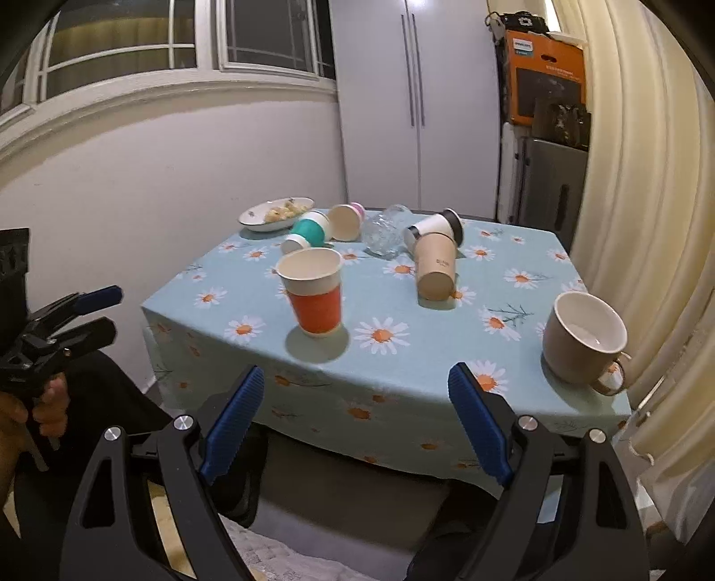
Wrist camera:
Does the beige paper cup seen at [435, 250] surpass 120mm in width? Answer yes or no.
No
wondering how long the orange-banded paper cup seen at [318, 283] is
In mm, please.
Roughly 104mm
I need to know which of the beige mug seen at [584, 334] and the teal-banded cup seen at [311, 230] is farther from the camera.
The teal-banded cup
